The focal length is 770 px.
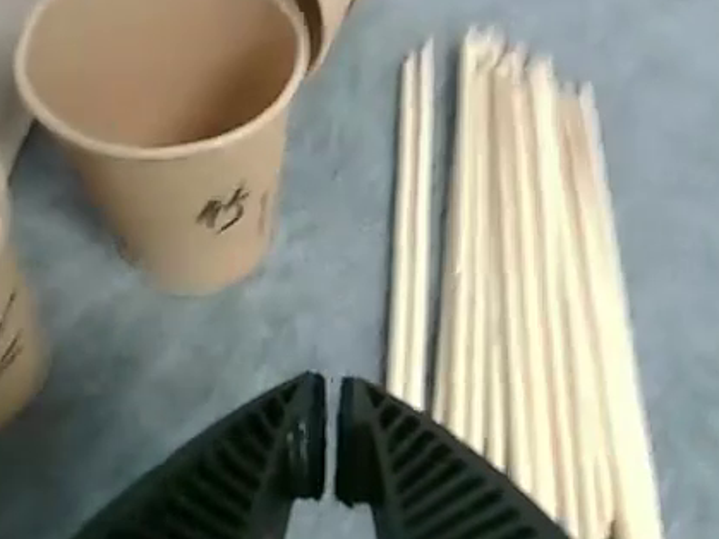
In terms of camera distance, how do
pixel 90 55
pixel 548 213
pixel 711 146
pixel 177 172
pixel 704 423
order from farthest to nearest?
pixel 711 146
pixel 548 213
pixel 704 423
pixel 90 55
pixel 177 172

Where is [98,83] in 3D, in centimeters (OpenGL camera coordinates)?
(-7.8, 5.6, -23.3)

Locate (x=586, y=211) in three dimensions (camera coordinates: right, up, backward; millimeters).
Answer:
(86, 22, -292)

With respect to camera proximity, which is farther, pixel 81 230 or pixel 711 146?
pixel 711 146

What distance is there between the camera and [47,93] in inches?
8.10

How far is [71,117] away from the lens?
8.78 inches

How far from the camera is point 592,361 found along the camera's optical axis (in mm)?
249

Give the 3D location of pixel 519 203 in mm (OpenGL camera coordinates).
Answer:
(60, 25, -287)

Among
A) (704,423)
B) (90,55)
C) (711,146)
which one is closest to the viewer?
(90,55)

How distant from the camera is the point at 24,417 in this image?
0.749 feet

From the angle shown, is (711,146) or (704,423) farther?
(711,146)

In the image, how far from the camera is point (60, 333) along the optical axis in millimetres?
242

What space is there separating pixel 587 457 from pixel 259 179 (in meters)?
0.126

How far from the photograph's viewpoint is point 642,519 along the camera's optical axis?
8.96 inches

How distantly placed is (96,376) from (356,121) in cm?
13.8

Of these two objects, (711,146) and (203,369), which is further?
(711,146)

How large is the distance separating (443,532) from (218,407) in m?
0.153

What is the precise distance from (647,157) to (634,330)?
0.276 feet

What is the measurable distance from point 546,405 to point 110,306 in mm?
140

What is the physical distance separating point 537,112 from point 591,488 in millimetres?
156

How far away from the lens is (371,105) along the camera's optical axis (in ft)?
1.018

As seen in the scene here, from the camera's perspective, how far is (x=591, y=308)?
0.262 metres

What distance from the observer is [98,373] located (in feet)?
0.780
